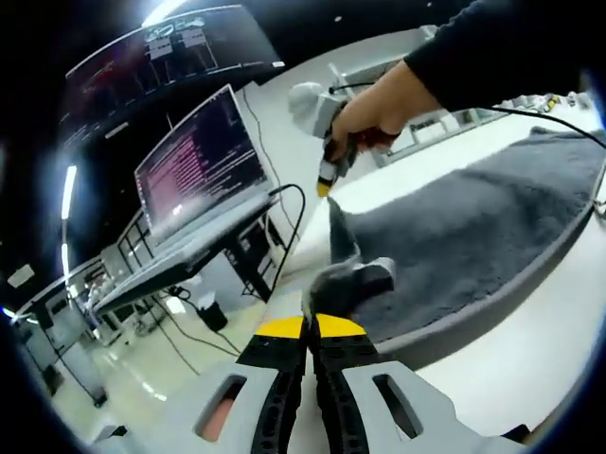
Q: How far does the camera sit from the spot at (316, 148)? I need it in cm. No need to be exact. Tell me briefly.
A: About 260 centimeters from the camera.
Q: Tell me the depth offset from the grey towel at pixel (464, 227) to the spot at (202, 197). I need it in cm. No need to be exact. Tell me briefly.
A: 19 centimeters more distance.
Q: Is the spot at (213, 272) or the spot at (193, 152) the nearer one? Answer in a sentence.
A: It looks like the spot at (193, 152) is nearer.
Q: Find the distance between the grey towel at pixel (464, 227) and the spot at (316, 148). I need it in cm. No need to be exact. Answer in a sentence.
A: I'd say 265 centimeters.
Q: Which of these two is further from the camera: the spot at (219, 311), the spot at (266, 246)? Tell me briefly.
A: Looks like the spot at (266, 246).
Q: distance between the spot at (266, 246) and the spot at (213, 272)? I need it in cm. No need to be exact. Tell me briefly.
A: Just about 88 centimeters.
